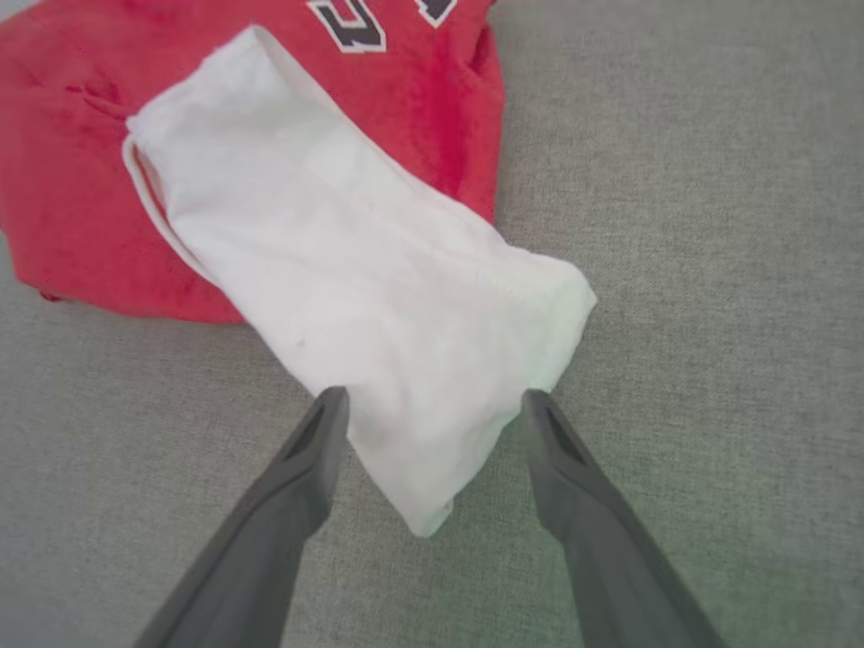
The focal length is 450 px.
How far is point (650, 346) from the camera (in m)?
0.134
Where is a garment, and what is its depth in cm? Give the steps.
Pixel: (402, 309)
Opposite edges: (206, 59), (510, 418)
Apparent size = sqrt((510 - 206)**2 + (418 - 59)**2) = 470 px
Actual size ~ 11.9 cm
Depth = focal length * actual size / apparent size = 450 * 11.9 / 470 = 11.4 cm
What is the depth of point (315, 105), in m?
0.121
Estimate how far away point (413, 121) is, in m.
0.161
